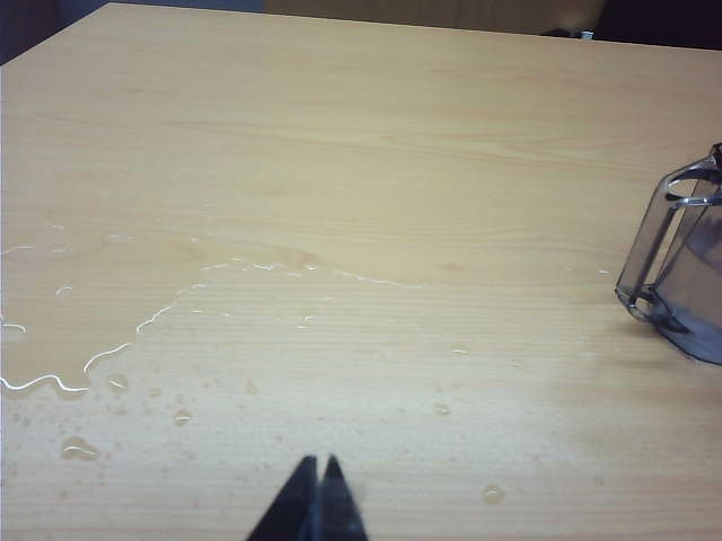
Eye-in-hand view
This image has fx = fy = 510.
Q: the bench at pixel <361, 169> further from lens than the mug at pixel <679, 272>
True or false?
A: True.
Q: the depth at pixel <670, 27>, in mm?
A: 1298 mm.
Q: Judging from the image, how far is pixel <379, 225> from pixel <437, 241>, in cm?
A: 4.4 cm.
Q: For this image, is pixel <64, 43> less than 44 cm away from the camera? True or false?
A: False.
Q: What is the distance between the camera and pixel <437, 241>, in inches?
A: 14.2 in.
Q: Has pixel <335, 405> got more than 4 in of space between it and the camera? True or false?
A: True.
